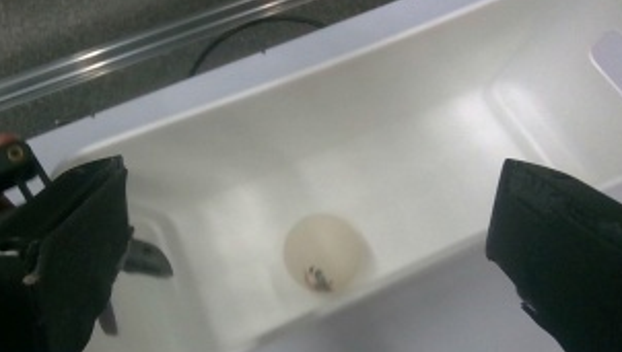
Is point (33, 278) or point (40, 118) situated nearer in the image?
point (33, 278)

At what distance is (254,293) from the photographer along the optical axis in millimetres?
251

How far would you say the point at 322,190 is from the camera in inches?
10.82

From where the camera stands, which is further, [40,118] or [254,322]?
[40,118]

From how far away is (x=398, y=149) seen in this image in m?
0.286

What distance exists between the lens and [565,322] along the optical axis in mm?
80

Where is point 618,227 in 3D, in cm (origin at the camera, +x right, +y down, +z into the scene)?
(4.5, 0.7, 7.1)

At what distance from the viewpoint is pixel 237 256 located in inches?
10.18

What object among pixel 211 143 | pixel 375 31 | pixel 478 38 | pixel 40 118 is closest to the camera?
pixel 211 143

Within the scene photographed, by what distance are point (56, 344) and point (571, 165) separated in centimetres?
28.9

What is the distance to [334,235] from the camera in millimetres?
264

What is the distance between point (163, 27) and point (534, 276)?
1.261 meters

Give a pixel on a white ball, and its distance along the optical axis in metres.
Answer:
(326,256), 0.260 metres

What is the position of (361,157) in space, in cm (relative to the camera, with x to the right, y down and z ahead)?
(3.0, -1.2, 28.3)

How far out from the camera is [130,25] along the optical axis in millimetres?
1215

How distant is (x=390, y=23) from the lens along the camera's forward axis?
1.084 feet

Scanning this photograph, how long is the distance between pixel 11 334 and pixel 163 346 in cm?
16.9

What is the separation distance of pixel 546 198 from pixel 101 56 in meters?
1.292
